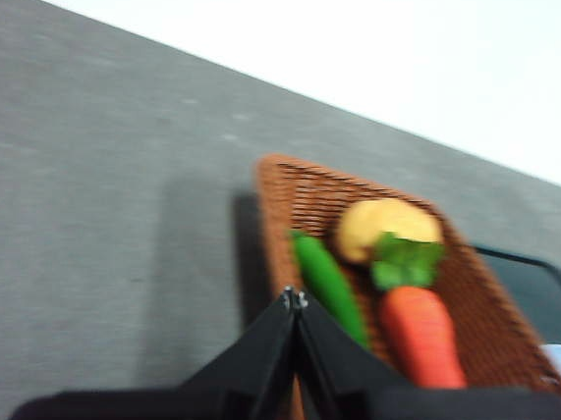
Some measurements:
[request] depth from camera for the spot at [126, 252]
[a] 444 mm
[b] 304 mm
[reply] [b]
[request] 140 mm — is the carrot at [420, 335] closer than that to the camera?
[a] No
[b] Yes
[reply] [a]
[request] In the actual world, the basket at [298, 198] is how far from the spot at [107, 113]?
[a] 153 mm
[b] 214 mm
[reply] [b]
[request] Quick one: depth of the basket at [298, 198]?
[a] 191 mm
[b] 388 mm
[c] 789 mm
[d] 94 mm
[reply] [b]
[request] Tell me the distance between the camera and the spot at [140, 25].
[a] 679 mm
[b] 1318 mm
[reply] [a]
